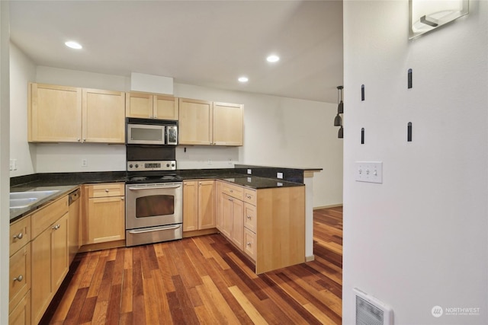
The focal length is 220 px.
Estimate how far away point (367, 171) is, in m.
1.251
